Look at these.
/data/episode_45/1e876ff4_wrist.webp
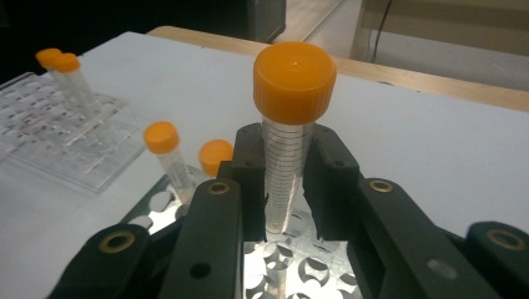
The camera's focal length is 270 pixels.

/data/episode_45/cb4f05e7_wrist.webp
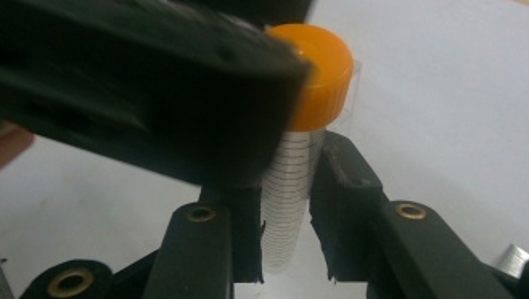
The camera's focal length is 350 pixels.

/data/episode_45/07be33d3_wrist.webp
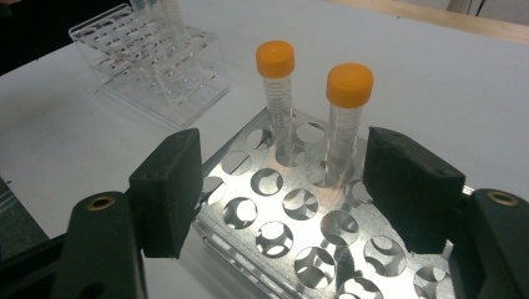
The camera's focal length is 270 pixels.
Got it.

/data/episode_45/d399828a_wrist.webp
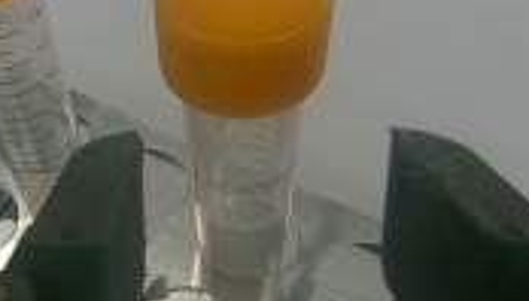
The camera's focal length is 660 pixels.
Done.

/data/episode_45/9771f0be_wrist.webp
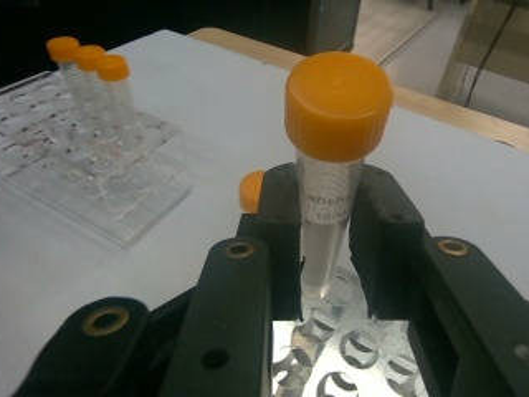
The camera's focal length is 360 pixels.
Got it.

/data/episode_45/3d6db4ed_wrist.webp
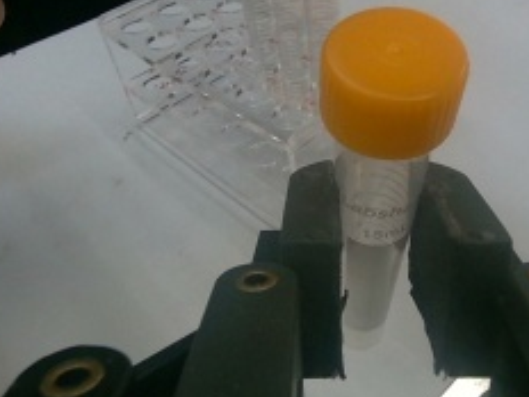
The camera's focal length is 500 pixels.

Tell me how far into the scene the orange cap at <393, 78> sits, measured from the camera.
Approximately 5.8 cm.
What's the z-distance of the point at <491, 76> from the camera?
Approximately 32.9 cm.
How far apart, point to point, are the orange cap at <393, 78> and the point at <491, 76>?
It's about 31.5 cm.
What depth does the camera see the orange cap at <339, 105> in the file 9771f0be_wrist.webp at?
Somewhere near 6.3 cm.
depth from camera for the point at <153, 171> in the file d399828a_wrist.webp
I'd say 12.7 cm.
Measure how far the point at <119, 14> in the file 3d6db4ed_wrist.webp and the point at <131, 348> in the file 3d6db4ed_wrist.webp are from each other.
About 18.2 cm, straight-line.
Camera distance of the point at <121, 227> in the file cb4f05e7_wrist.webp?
It's about 22.5 cm away.
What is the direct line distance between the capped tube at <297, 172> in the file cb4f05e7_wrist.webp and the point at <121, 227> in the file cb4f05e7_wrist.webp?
The distance is about 17.9 cm.
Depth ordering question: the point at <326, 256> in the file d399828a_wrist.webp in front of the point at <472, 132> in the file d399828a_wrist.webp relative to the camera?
yes
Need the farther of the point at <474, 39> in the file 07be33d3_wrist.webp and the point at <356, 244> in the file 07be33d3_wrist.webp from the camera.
Farther: the point at <474, 39> in the file 07be33d3_wrist.webp
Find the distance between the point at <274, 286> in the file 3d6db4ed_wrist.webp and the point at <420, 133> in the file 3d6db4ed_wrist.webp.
roughly 3.0 cm
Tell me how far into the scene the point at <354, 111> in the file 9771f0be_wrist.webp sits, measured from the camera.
The depth is 6.2 cm.
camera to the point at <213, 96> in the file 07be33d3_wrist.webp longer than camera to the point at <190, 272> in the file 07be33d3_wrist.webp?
yes
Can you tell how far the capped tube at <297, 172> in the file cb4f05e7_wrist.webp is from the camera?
Roughly 8.6 cm from the viewpoint.
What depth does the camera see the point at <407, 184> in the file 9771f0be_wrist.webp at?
I'd estimate 35.4 cm.
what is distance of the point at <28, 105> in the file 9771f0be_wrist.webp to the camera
31.5 cm, roughly.
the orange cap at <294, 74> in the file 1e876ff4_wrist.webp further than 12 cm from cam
no
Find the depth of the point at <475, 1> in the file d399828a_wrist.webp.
Approximately 29.4 cm.
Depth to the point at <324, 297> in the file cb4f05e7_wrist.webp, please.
Approximately 19.0 cm.
